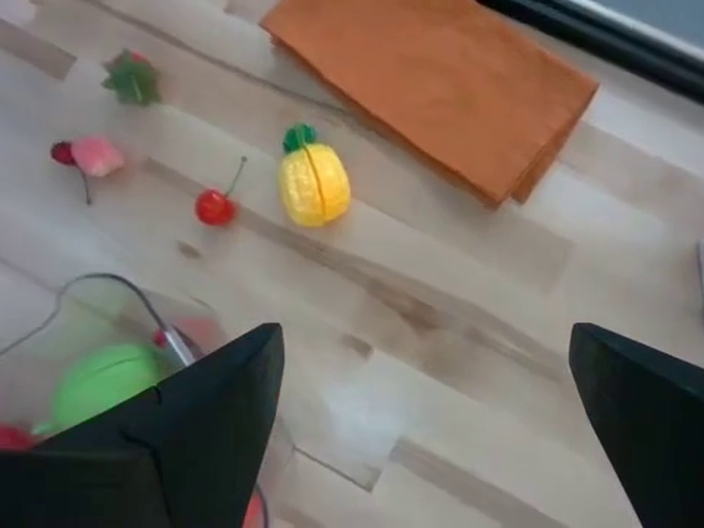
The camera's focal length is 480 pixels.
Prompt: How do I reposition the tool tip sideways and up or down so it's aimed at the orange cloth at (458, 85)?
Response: right: 3.4 cm, then up: 5.5 cm

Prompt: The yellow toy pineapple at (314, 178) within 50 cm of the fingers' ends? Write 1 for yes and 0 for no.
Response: 1

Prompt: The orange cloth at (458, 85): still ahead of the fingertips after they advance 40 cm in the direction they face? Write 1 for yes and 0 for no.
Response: 0

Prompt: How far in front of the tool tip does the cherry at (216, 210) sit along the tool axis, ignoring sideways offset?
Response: roughly 23.5 cm

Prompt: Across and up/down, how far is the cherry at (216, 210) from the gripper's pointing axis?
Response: left: 14.0 cm, then down: 2.8 cm

